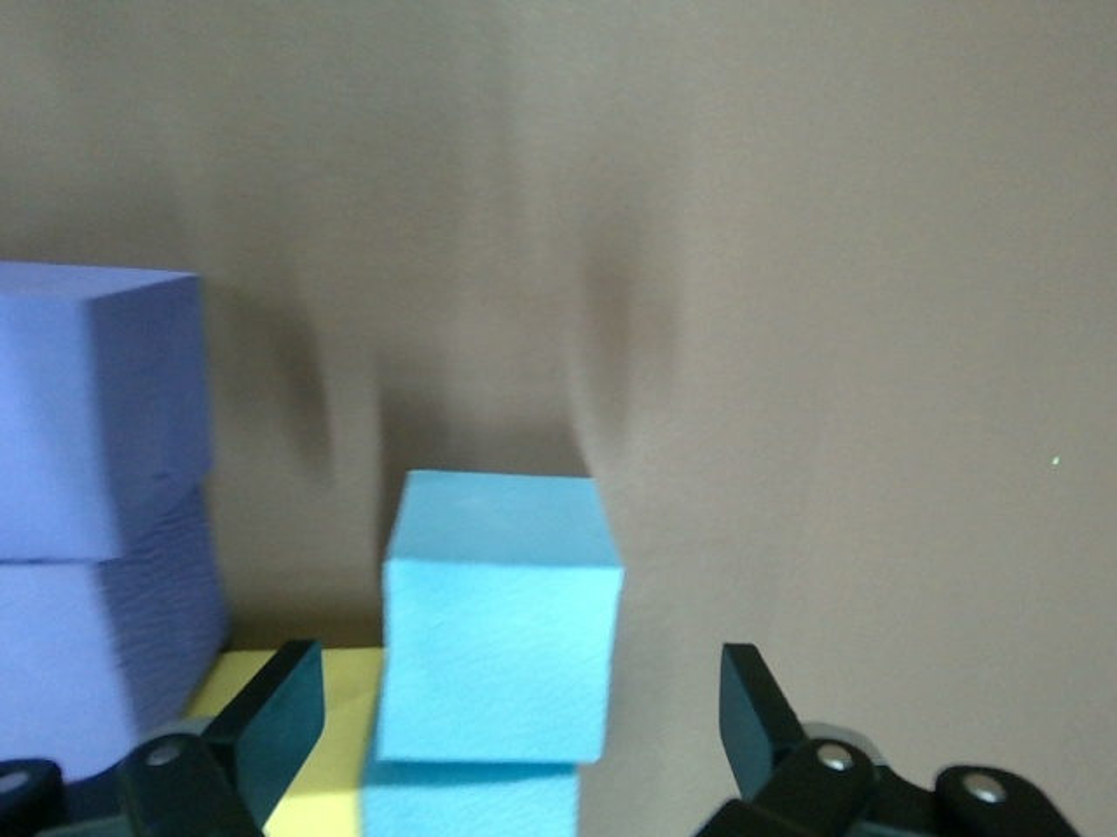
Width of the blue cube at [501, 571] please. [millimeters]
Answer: About 53 mm.
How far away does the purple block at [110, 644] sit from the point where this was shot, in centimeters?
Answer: I'd estimate 15.9 cm.
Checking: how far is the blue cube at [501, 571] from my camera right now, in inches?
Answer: About 6.1 in.
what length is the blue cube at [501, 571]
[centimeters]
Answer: It's 8.1 cm long.
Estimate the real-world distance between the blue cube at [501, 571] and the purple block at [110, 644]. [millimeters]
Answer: Somewhere around 96 mm.
